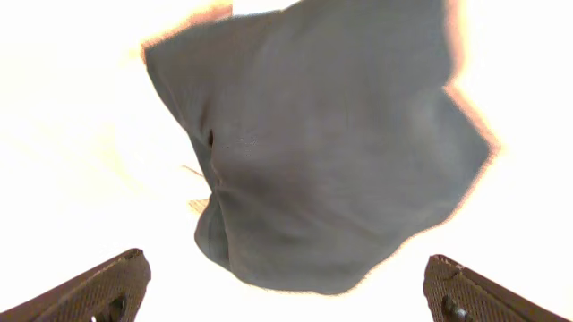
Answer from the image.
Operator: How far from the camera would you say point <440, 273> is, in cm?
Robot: approximately 8.6 cm
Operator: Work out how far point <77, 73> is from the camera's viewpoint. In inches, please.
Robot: approximately 11.8 in
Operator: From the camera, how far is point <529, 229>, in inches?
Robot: approximately 18.9 in
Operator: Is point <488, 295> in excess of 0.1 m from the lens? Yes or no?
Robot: no
